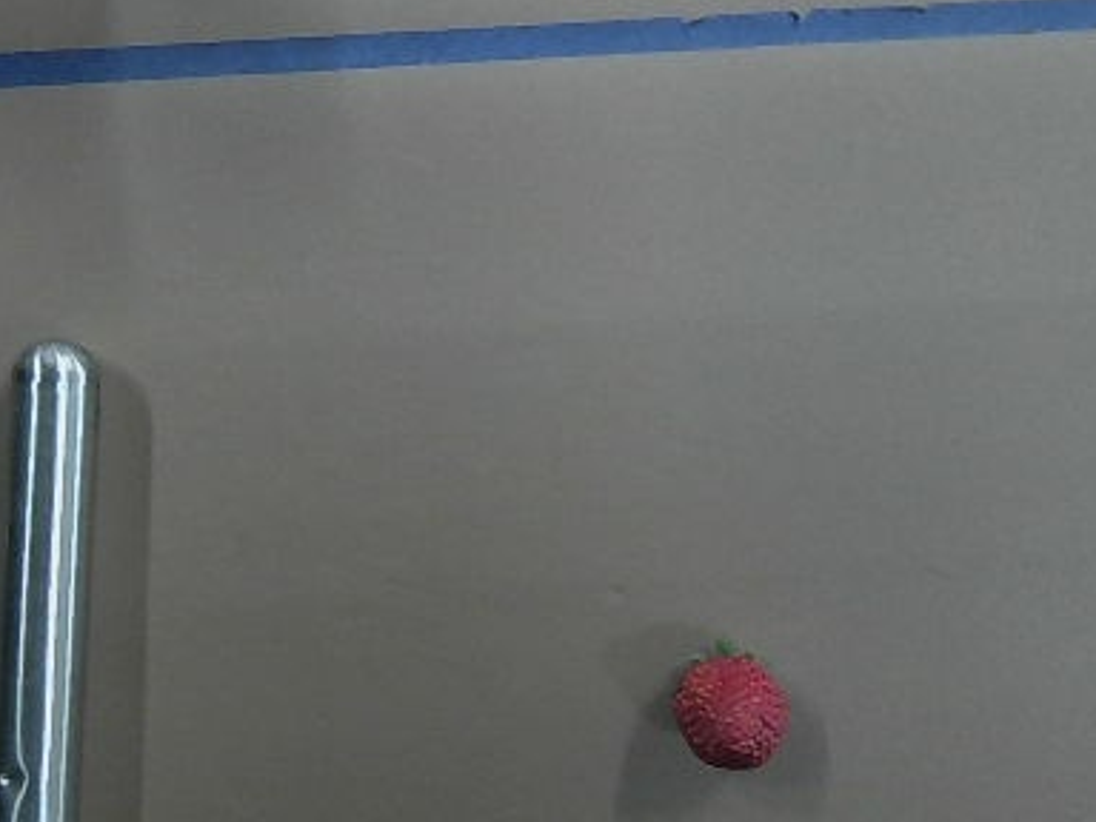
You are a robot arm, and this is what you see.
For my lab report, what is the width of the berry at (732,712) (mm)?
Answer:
30
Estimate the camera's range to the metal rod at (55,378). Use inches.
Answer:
14.1
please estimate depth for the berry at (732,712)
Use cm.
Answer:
35.3
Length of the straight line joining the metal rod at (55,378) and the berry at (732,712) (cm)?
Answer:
20.2
